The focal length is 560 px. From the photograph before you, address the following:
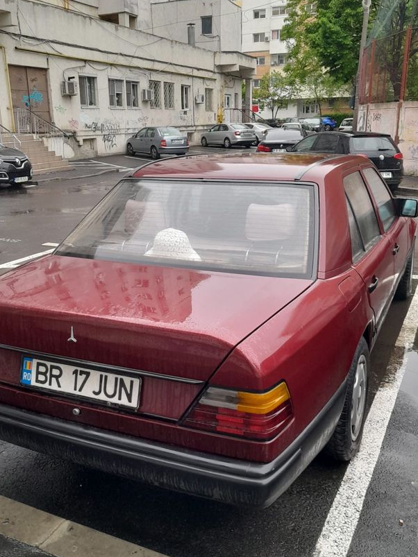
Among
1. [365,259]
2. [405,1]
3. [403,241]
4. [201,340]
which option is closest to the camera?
[201,340]

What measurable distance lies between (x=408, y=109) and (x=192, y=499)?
661 inches

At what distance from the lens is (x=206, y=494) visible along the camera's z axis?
214cm

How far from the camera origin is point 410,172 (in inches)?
682

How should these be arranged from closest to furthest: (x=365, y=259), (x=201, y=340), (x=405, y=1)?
1. (x=201, y=340)
2. (x=365, y=259)
3. (x=405, y=1)

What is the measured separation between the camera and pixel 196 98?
35.9 m

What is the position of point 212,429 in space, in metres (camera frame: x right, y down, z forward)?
(0.01, 0.58, 2.14)

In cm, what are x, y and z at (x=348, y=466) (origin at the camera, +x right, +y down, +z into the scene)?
(78, 105, 309)

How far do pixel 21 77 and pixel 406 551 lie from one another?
77.6 ft

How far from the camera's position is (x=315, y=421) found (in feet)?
7.86

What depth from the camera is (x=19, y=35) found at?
2187 cm

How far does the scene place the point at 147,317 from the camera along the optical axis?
89.1 inches

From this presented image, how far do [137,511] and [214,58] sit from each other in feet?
125

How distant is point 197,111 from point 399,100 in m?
20.6

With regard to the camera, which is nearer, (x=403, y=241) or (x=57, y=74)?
(x=403, y=241)

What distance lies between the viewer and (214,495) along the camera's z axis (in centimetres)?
213

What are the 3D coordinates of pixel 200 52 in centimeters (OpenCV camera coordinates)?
(-55, -1426, 3578)

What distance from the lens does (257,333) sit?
2169 mm

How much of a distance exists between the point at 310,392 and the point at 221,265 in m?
0.83

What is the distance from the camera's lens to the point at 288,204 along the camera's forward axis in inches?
121

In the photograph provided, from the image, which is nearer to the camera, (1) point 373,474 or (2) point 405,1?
(1) point 373,474

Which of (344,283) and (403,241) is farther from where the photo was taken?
(403,241)

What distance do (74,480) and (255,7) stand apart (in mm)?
71272
